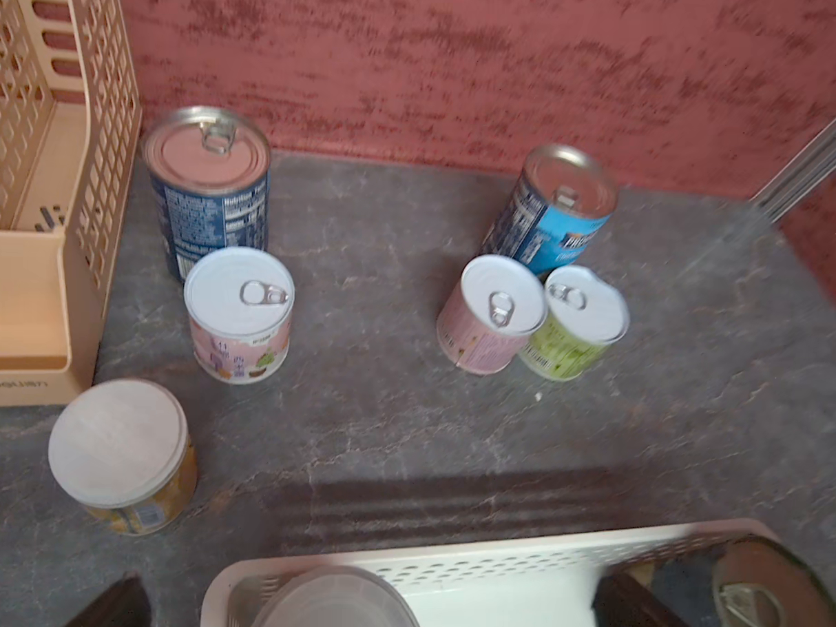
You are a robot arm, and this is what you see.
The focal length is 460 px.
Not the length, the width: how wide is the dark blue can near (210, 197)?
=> Approximately 77 mm
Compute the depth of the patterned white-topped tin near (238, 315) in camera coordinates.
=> Approximately 319 mm
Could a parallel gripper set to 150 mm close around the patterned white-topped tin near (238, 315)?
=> Yes
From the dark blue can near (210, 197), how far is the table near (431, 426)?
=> Approximately 228 mm
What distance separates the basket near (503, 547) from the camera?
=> Approximately 257 mm
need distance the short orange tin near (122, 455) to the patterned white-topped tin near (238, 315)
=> Approximately 111 mm
